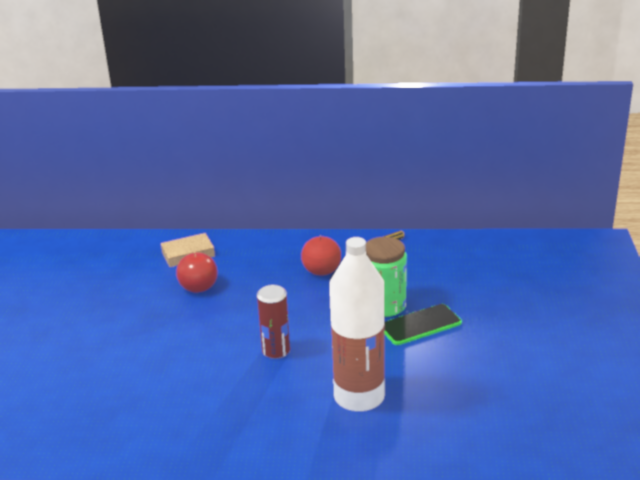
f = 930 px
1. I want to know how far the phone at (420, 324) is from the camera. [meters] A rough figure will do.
roughly 1.8 m
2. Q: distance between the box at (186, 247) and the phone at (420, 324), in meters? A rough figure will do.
roughly 0.6 m
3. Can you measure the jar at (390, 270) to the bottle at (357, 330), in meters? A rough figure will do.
roughly 0.3 m
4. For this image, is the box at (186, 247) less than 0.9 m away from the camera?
nope
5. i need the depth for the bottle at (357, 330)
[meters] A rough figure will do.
roughly 1.5 m
